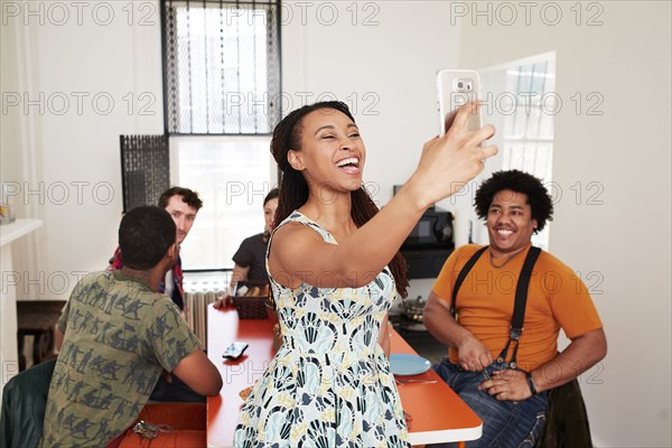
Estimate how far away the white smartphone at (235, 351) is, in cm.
242.2
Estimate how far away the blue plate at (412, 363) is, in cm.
224.4
